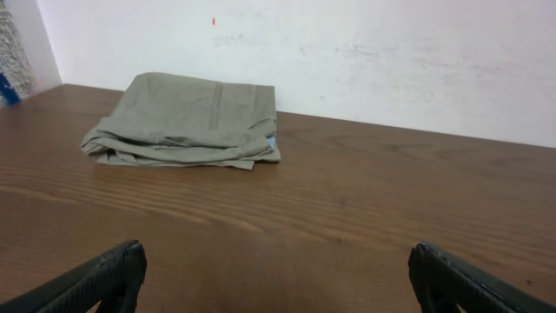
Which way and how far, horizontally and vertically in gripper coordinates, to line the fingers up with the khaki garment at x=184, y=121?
Left 0.163 m; down 0.084 m.
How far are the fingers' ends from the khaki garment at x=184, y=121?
0.429 m.
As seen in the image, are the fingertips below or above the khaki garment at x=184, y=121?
Below.
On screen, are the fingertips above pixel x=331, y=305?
Yes.
